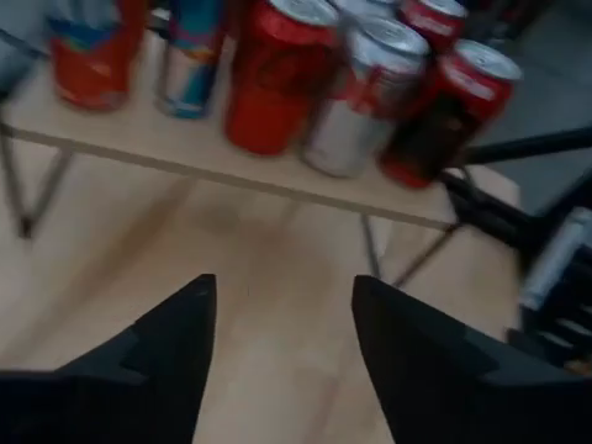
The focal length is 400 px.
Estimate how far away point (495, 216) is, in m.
0.638
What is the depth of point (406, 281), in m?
0.514
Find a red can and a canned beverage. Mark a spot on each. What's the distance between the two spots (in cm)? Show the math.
Red can: pixel (285, 65), depth ≈ 28.9 cm
Canned beverage: pixel (196, 22), depth ≈ 29.0 cm
Gap across the image ≈ 7.2 cm
Depth gap = 29.0 - 28.9 = 0.1 cm
Total distance = sqrt(gap across the image^2 + depth gap^2) = sqrt(7.2^2 + 0.1^2) = 7.2 cm
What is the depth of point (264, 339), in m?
0.411
